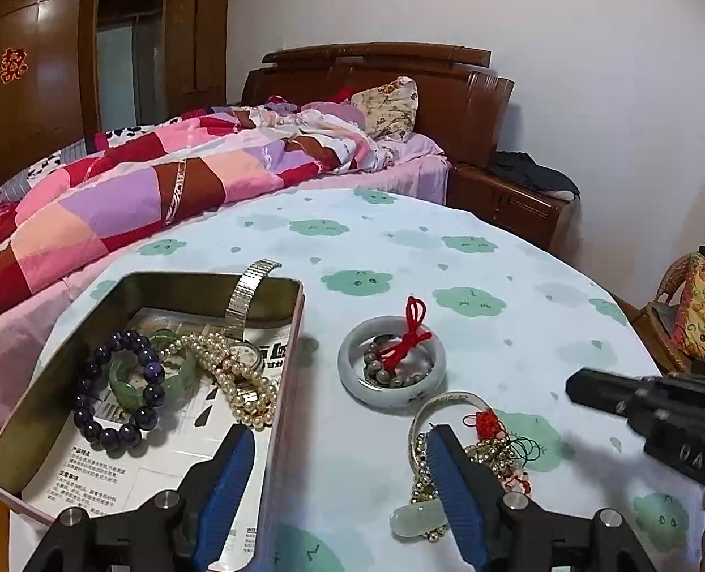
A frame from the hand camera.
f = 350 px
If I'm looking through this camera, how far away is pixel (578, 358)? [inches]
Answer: 10.0in.
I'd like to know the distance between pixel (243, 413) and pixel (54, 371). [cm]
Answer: 12.6cm.
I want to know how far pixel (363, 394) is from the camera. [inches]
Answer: 8.2in.
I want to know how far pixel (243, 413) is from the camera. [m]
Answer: 0.188m.
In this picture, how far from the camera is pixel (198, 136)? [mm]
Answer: 1067mm.
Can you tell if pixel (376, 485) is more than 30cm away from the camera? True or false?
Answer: False.
